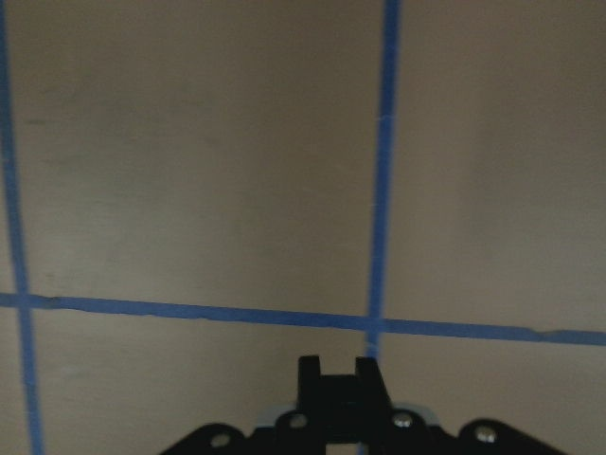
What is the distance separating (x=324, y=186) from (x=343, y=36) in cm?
9.0

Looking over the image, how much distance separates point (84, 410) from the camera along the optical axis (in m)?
0.315

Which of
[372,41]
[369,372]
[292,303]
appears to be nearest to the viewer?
[369,372]

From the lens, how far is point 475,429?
0.349 feet

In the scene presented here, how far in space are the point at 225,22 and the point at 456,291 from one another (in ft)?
0.735

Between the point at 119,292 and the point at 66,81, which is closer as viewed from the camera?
the point at 66,81

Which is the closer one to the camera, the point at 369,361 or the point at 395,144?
the point at 369,361

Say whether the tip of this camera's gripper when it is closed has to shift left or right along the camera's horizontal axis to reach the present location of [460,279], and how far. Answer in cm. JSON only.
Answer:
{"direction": "right", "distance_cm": 9.1}

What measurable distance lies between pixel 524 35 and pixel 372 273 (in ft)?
0.562

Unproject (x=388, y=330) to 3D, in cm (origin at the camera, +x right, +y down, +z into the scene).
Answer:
(5.7, 7.0, 29.9)

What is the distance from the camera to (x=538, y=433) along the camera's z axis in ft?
1.027

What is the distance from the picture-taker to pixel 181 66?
0.880ft

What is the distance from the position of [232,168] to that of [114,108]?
0.267 ft

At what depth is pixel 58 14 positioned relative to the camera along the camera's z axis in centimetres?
26.3

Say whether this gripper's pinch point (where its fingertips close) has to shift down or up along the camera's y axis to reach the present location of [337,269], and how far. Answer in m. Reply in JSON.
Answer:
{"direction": "up", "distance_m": 0.030}

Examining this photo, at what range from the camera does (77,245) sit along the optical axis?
291mm

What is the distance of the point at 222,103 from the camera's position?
0.892 feet

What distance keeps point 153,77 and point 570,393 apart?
350mm

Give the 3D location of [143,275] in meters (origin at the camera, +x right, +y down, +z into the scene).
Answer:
(-0.108, 0.032, 0.294)

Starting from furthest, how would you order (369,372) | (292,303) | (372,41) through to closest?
1. (292,303)
2. (372,41)
3. (369,372)

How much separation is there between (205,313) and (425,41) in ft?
0.729

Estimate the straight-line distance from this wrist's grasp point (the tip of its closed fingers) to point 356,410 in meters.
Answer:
0.035

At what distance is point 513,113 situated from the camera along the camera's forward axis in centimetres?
27.1

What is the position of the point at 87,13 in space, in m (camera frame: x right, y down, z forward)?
(-0.130, -0.128, 0.263)

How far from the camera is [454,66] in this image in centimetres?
26.6

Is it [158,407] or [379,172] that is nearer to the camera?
[379,172]

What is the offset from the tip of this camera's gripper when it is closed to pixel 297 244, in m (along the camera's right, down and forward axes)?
(-0.017, -0.047, 0.128)
